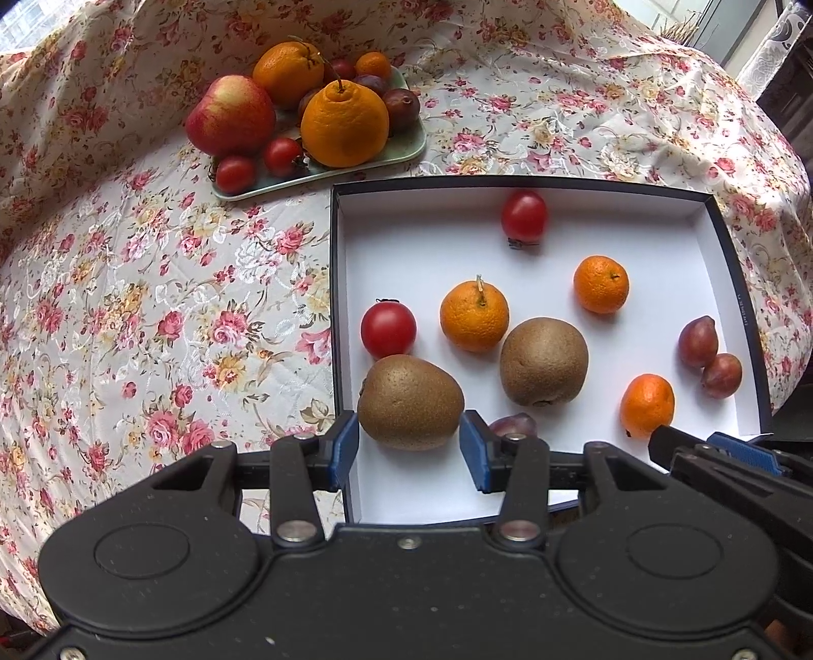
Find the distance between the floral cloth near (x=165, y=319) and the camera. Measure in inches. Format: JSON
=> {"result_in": 9.6}
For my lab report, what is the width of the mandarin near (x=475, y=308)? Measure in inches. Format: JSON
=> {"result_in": 1.6}
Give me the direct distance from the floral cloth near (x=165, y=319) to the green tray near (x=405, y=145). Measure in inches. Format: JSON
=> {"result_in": 9.3}
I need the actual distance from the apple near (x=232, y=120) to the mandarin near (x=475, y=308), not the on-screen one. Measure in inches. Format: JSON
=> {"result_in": 8.9}
